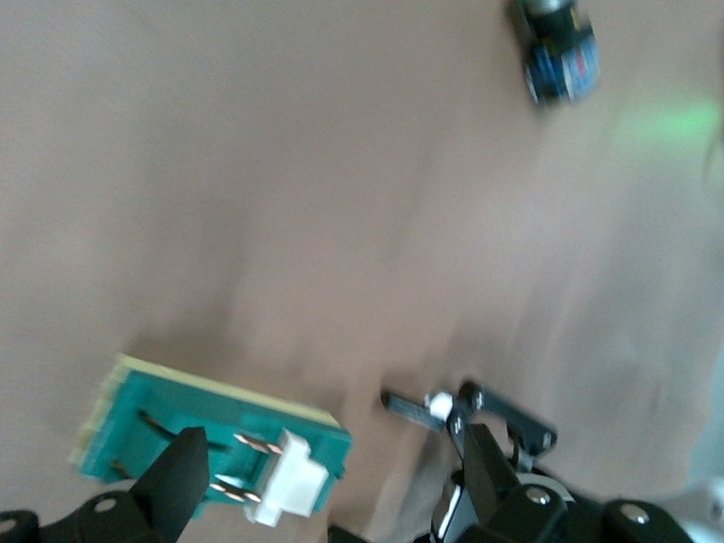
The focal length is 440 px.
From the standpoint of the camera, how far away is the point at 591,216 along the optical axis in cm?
36.0

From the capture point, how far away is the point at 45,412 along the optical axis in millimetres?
181

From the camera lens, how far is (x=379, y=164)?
245mm

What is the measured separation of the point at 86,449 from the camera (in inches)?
6.82

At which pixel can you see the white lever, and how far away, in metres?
(284,483), 0.200 metres

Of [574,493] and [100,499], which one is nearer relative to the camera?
[100,499]

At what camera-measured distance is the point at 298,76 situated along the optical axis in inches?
8.34

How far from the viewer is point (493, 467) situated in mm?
119

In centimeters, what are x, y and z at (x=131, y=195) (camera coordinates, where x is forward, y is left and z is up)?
(18.4, 9.8, 3.3)

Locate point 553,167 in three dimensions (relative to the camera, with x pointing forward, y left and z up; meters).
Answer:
(0.324, -0.140, 0.078)

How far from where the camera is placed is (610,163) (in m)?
0.36

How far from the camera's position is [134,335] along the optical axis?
19.4 cm

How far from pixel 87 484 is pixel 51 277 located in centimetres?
9.5

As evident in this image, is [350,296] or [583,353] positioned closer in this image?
[350,296]

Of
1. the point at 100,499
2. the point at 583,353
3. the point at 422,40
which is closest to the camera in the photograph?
the point at 100,499

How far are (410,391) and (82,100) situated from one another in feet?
0.77

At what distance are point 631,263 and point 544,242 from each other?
0.442ft

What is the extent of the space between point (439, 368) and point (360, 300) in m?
0.09

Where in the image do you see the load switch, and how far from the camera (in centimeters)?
(201, 410), 17.8 centimeters
